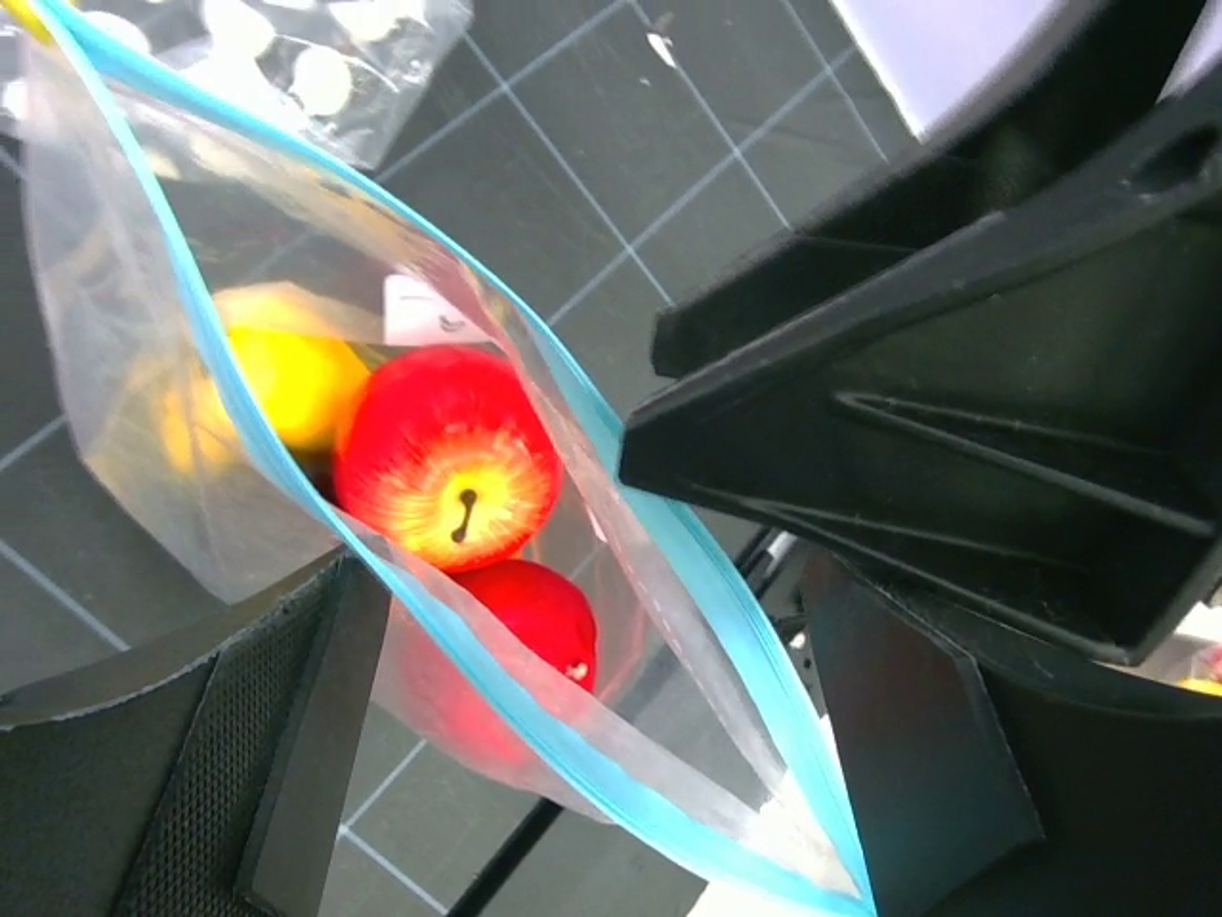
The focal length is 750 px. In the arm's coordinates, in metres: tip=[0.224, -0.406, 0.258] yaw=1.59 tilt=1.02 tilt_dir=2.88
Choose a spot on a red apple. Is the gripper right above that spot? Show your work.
Red apple: at (449, 459)
Going straight down, the gripper lands at: (458, 542)
Error right in the picture ≈ -0.006 m
Error up in the picture ≈ 0.027 m
Picture right, in the arm's axes = (cos(yaw), sin(yaw)) = (cos(1.59), sin(1.59)) = (-0.019, 1.000)
Picture up, in the arm's axes = (-sin(yaw), cos(yaw)) = (-1.000, -0.019)
Move = error right × picture right + error up × picture up = -0.006 × (-0.019, 1.000) + 0.027 × (-1.000, -0.019) = (-0.027, -0.007) m
Goal = tip + move = (0.224, -0.406) + (-0.027, -0.007) = (0.197, -0.413) m
Distance to move = √((-0.027)² + (-0.007)²) = 0.028 m
Lined up (within 0.02 m)? 0.028 ≥ 0.02, so no
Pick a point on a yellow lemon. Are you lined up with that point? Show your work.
Yellow lemon: at (287, 383)
Going straight down, the gripper lands at: (458, 542)
Error right in the picture ≈ -0.053 m
Error up in the picture ≈ 0.060 m
Picture right, in the arm's axes = (cos(yaw), sin(yaw)) = (cos(1.59), sin(1.59)) = (-0.019, 1.000)
Picture up, in the arm's axes = (-sin(yaw), cos(yaw)) = (-1.000, -0.019)
Move = error right × picture right + error up × picture up = -0.053 × (-0.019, 1.000) + 0.060 × (-1.000, -0.019) = (-0.059, -0.054) m
Goal = tip + move = (0.224, -0.406) + (-0.059, -0.054) = (0.165, -0.460) m
Distance to move = √((-0.059)² + (-0.054)²) = 0.080 m
Lined up (within 0.02 m)? 0.080 ≥ 0.02, so no
